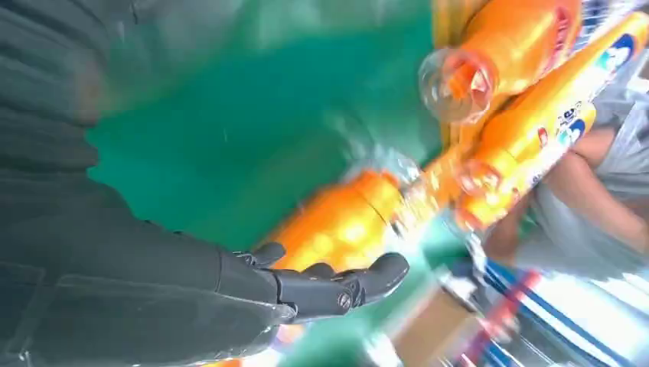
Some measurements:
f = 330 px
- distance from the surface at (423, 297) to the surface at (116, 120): 32.7 inches.
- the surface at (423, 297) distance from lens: 33.3 inches.
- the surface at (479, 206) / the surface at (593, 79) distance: 8.2 inches.
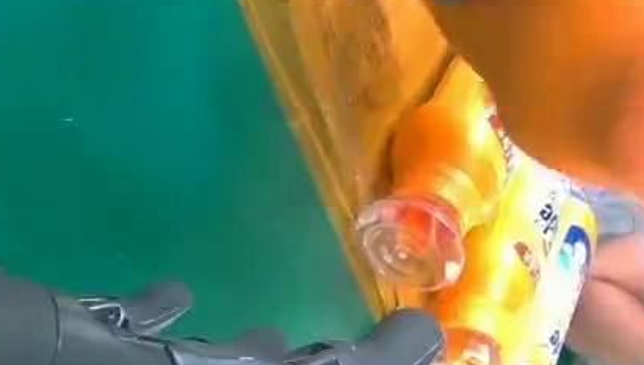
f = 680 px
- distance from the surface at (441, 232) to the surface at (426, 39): 7.3 inches.
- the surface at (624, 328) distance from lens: 30.4 inches.
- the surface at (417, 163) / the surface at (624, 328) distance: 18.9 inches.
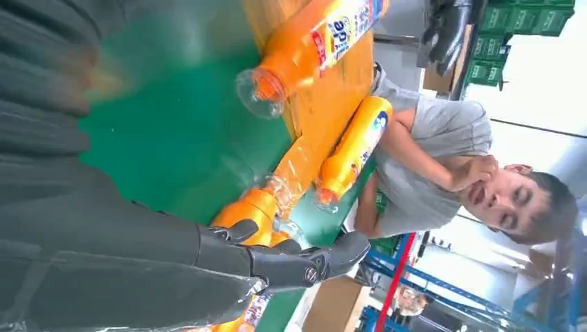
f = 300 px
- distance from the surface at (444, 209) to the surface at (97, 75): 34.2 inches.
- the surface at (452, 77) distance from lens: 47.3 inches.
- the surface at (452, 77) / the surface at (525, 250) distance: 148.1 inches.
